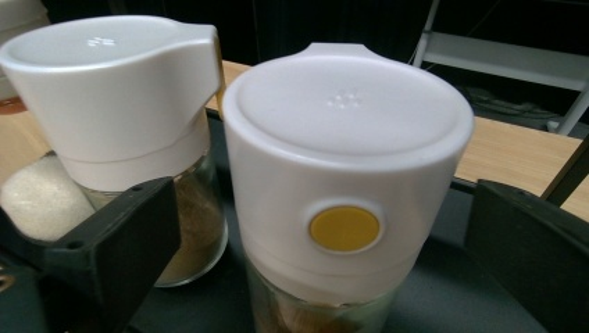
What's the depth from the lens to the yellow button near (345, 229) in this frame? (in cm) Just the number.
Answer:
6.2
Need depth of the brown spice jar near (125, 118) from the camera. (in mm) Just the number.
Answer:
98
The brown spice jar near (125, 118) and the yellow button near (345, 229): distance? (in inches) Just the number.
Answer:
3.1
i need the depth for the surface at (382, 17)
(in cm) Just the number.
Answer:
173.2
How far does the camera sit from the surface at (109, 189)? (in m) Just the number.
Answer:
0.113
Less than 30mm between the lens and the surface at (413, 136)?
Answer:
No.
